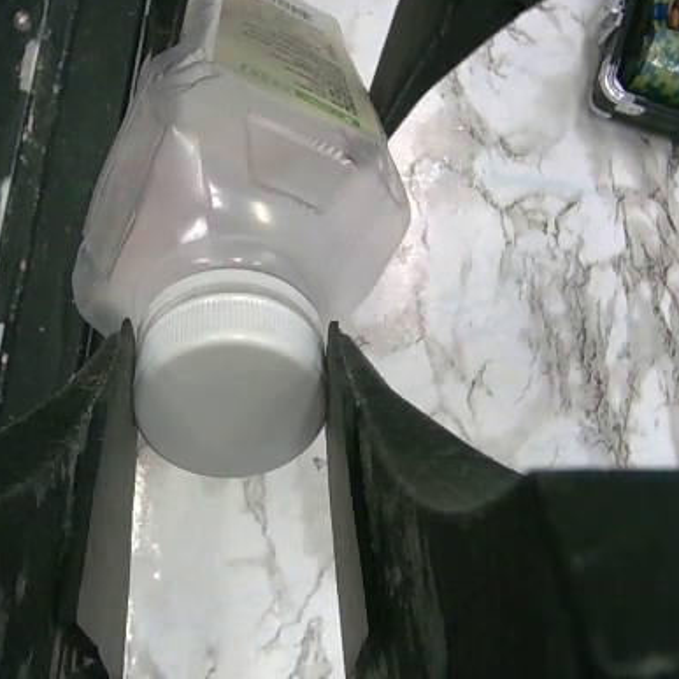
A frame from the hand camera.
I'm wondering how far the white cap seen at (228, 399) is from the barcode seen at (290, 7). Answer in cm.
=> Going straight from the barcode seen at (290, 7) to the white cap seen at (228, 399) covers 16.7cm.
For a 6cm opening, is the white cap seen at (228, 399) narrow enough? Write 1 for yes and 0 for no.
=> 1
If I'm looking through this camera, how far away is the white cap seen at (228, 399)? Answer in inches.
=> The z-distance from the camera to the white cap seen at (228, 399) is 5.3in.
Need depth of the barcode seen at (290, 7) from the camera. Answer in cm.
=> The range from the camera to the barcode seen at (290, 7) is 24.9cm.
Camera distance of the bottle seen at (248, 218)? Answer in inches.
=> The bottle seen at (248, 218) lies at roughly 6.1in from the camera.
